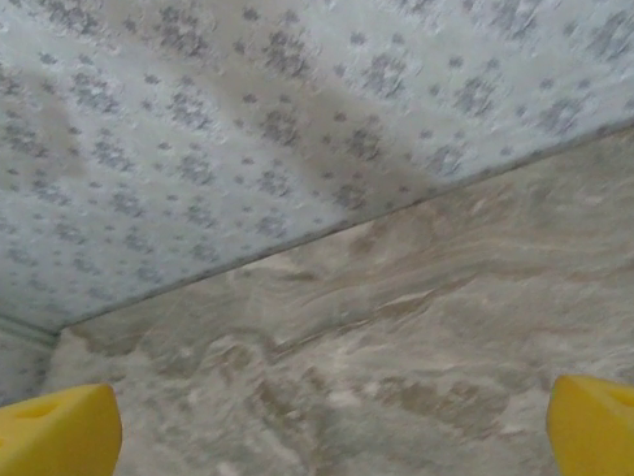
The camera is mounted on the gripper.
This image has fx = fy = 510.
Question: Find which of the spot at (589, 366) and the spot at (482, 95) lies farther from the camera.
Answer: the spot at (482, 95)

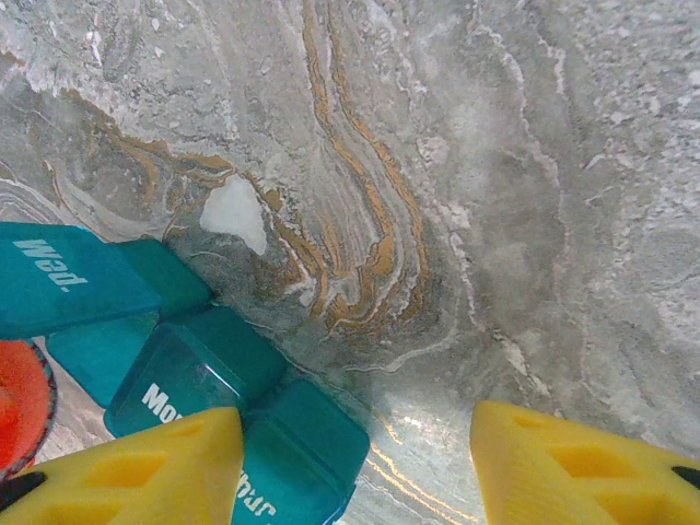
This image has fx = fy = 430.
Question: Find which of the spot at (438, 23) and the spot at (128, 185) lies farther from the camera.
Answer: the spot at (128, 185)

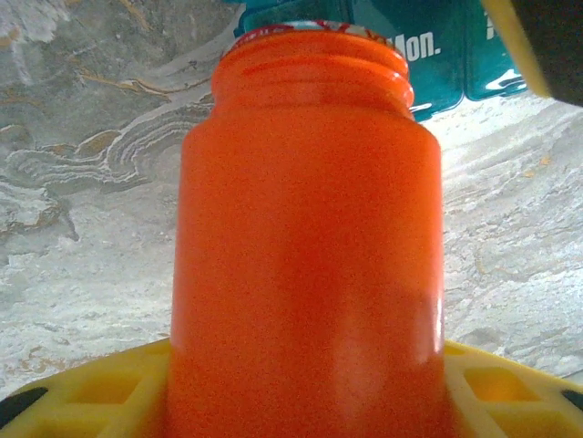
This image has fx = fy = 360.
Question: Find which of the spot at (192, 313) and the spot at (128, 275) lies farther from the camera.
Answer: the spot at (128, 275)

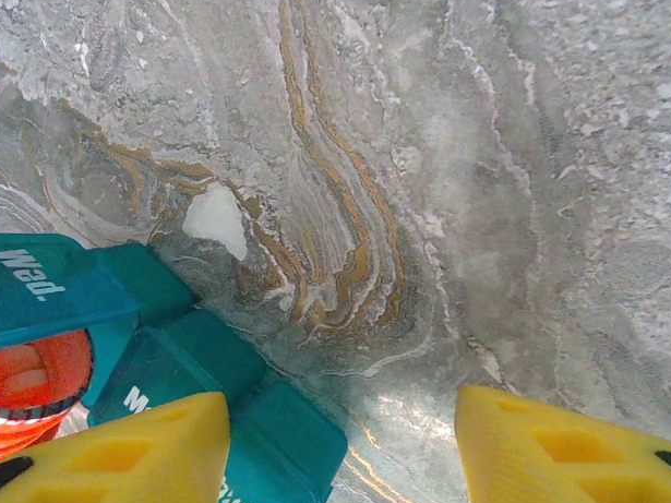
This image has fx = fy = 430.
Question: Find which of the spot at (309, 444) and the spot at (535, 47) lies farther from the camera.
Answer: the spot at (309, 444)

